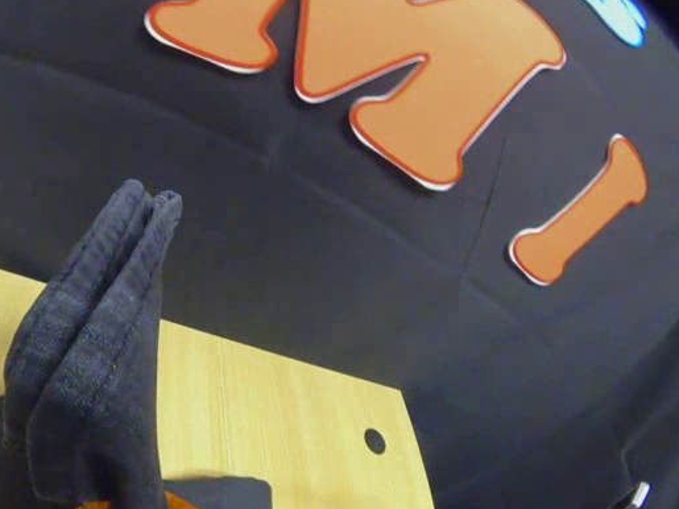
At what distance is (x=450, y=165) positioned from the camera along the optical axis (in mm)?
486

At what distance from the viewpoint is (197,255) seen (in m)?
0.50

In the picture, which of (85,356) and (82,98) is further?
(82,98)

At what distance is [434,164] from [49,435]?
47.4cm

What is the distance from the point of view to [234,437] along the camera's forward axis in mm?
500

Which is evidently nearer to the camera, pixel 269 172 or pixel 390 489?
pixel 269 172

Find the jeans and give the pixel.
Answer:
[90,365]

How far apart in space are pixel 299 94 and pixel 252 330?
411mm

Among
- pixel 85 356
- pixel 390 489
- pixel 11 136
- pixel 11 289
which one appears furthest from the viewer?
pixel 390 489

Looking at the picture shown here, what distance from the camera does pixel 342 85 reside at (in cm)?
38.7

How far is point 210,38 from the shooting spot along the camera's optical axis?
0.32m

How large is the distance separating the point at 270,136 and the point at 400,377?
0.55 m

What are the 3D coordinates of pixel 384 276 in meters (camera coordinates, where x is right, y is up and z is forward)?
(0.064, -0.032, 0.595)

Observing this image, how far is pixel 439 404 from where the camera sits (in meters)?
0.78

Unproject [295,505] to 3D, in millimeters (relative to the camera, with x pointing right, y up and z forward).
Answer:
(-25, -372, 478)

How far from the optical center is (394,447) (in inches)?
28.62

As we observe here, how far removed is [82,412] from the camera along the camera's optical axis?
0.09 metres

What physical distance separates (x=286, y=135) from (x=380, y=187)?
133 mm
